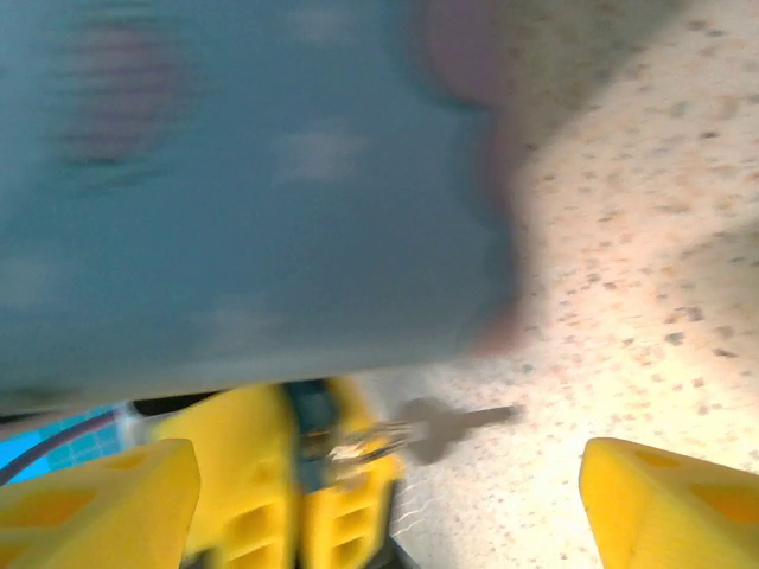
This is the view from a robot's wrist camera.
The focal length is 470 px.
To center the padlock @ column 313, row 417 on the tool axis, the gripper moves 0.017 metres to the left and 0.001 metres up.
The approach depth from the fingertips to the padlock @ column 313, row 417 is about 0.012 metres.
